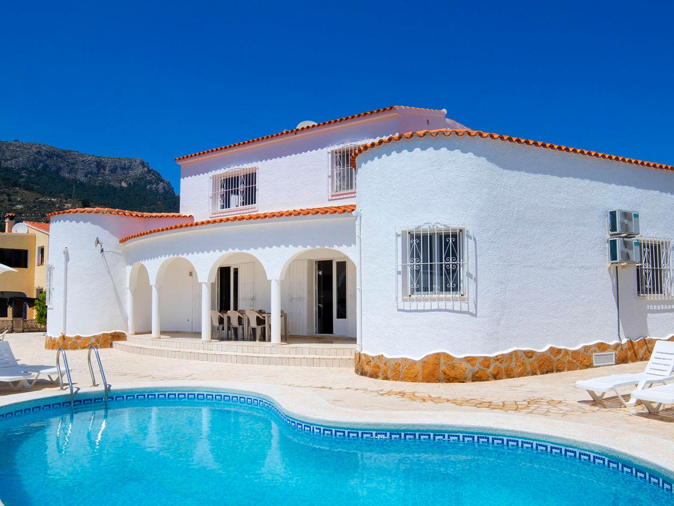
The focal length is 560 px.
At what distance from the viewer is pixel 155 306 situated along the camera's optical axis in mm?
19735

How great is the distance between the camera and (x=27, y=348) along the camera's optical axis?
21.0 m

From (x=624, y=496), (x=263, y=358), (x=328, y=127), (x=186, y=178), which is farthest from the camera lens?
(x=186, y=178)

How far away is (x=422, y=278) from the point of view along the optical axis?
478 inches

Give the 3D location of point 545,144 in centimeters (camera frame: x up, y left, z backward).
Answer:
(245, -479, -1271)

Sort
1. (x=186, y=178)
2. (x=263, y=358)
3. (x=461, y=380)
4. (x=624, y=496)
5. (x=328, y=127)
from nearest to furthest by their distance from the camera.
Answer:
(x=624, y=496), (x=461, y=380), (x=263, y=358), (x=328, y=127), (x=186, y=178)

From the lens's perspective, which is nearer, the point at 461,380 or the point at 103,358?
the point at 461,380

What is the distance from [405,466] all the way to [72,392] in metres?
6.96

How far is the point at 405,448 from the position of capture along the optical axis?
7479 mm

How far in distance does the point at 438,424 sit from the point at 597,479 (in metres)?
2.32

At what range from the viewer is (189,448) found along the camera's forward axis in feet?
26.8

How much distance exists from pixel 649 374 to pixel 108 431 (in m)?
8.90

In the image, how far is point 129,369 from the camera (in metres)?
15.1

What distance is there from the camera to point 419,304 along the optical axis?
1206cm

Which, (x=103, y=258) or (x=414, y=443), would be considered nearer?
(x=414, y=443)

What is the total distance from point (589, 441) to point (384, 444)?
9.02ft

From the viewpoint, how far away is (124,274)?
860 inches

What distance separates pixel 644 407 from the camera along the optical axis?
822cm

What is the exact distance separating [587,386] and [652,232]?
307 inches

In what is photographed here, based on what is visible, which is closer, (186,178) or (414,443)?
(414,443)

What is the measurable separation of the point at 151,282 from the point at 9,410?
10146mm

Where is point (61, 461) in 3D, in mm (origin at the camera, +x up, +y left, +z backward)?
(-2806, 3644, -7712)

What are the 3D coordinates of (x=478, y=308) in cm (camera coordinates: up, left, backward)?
(-119, -301, -1167)
